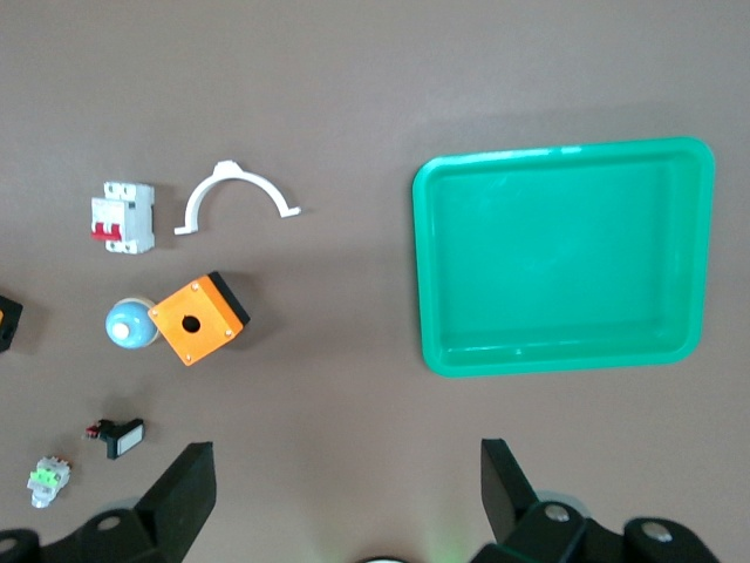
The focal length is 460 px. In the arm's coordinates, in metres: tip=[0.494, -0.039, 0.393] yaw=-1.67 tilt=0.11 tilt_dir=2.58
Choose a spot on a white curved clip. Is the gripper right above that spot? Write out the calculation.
White curved clip: at (227, 169)
Where the gripper would land: (381, 262)
Gap right in the image ≈ -0.176 m
Gap up in the image ≈ 0.113 m
Image right, in the arm's axes = (cos(yaw), sin(yaw)) = (cos(-1.67), sin(-1.67)) = (-0.099, -0.995)
Image up, in the arm's axes = (-sin(yaw), cos(yaw)) = (0.995, -0.099)
Move = gap right · image right + gap up · image up = -0.176 · (-0.099, -0.995) + 0.113 · (0.995, -0.099) = (0.130, 0.164) m
New position = tip + move = (0.494, -0.039) + (0.130, 0.164) = (0.624, 0.125) m
Length of the move = √(0.130² + 0.164²) = 0.209 m
Lined up (within 0.02 m)? 0.209 ≥ 0.02, so no
